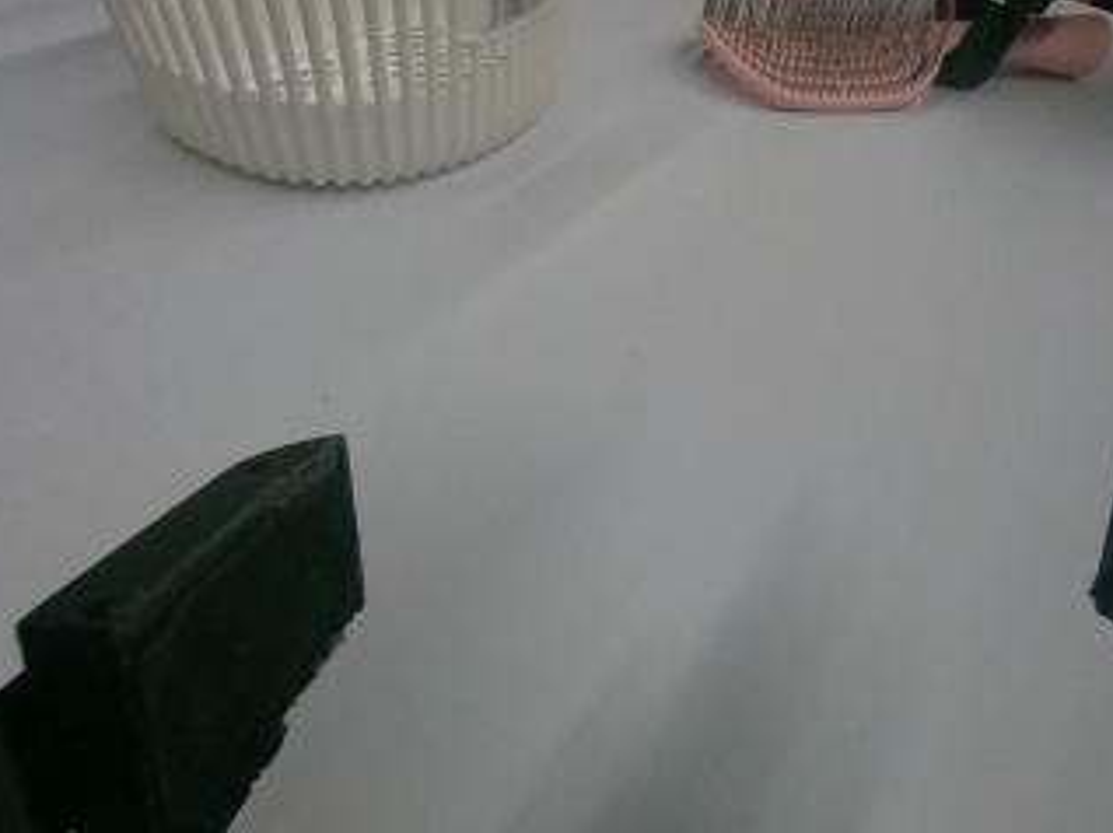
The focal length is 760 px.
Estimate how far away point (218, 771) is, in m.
0.07
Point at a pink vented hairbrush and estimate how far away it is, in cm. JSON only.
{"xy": [827, 54], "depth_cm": 35.0}
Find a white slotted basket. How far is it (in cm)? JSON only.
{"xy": [323, 89], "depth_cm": 21.7}
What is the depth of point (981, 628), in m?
0.18
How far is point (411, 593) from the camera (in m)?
0.16
